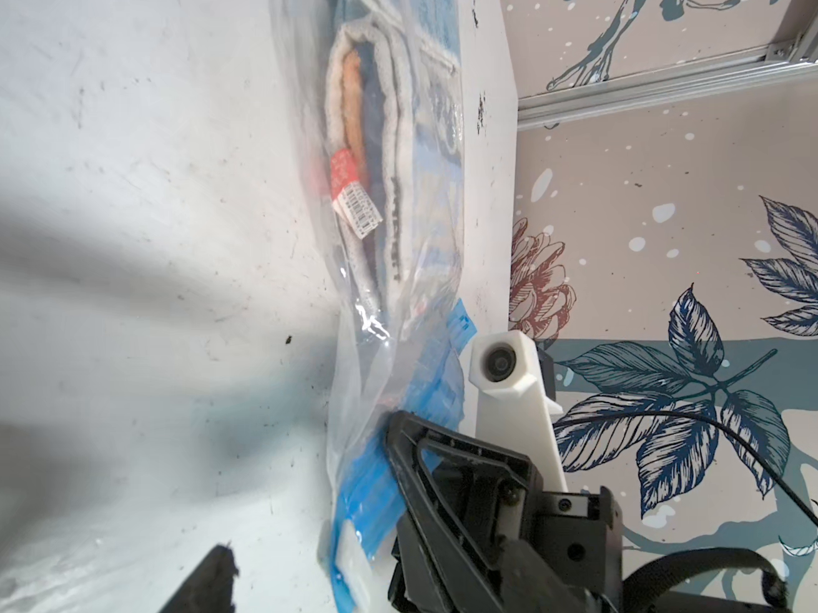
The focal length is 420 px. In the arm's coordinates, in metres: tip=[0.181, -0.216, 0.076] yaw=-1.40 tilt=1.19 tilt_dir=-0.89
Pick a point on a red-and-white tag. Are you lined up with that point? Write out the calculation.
Red-and-white tag: at (354, 208)
Going straight down, the gripper lands at: (168, 509)
Gap right in the image ≈ 0.065 m
Gap up in the image ≈ 0.094 m
Image right, in the arm's axes = (cos(yaw), sin(yaw)) = (cos(-1.40), sin(-1.40)) = (0.170, -0.985)
Image up, in the arm's axes = (-sin(yaw), cos(yaw)) = (0.985, 0.170)
Move = gap right * image right + gap up * image up = 0.065 * (0.170, -0.985) + 0.094 * (0.985, 0.170) = (0.104, -0.048) m
Goal = tip + move = (0.181, -0.216) + (0.104, -0.048) = (0.285, -0.264) m
Length of the move = sqrt(0.104^2 + (-0.048)^2) = 0.115 m
Lined up (within 0.02 m)? 0.115 >= 0.02, so no
